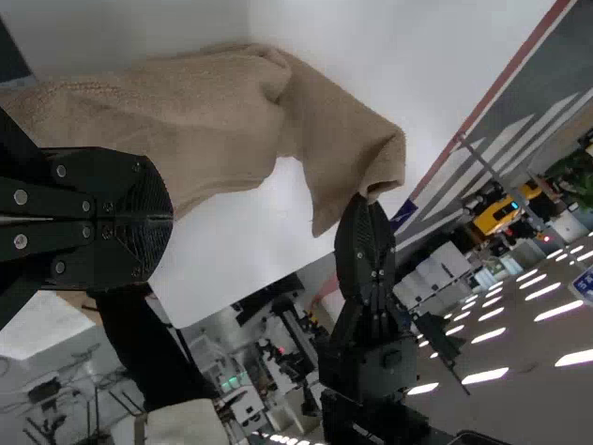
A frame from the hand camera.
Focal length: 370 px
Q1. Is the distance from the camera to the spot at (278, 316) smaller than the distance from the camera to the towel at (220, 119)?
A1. no

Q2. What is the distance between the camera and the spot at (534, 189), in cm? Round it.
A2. I'd say 819 cm.

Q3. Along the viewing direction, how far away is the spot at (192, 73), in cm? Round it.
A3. 26 cm, roughly.

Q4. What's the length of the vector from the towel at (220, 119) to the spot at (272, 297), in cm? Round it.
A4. Close to 308 cm.

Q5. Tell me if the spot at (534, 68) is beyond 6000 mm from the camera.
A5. no

